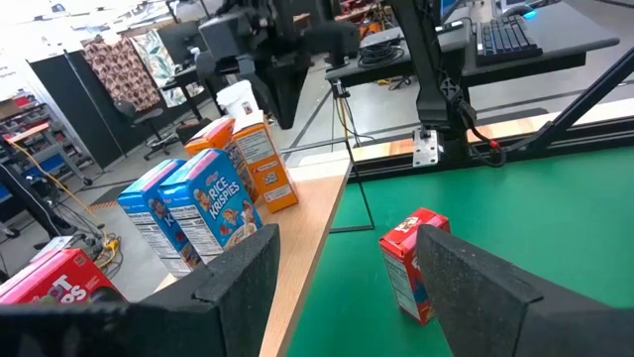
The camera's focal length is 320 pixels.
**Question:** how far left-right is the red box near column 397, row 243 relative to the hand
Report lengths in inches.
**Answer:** right 2.9

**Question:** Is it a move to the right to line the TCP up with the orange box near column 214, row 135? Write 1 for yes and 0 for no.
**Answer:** 0

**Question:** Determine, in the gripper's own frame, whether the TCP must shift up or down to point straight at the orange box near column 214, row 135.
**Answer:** down

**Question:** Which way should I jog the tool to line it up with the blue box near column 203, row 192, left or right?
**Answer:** left

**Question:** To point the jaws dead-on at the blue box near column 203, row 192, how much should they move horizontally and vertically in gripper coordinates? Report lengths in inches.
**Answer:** left 4.9 and down 2.4

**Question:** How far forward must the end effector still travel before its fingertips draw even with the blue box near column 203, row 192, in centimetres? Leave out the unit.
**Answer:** 19.3

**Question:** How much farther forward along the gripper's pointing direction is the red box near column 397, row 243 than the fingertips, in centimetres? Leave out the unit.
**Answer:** 20.5

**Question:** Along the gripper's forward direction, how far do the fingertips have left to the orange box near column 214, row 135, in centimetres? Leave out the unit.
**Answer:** 31.9

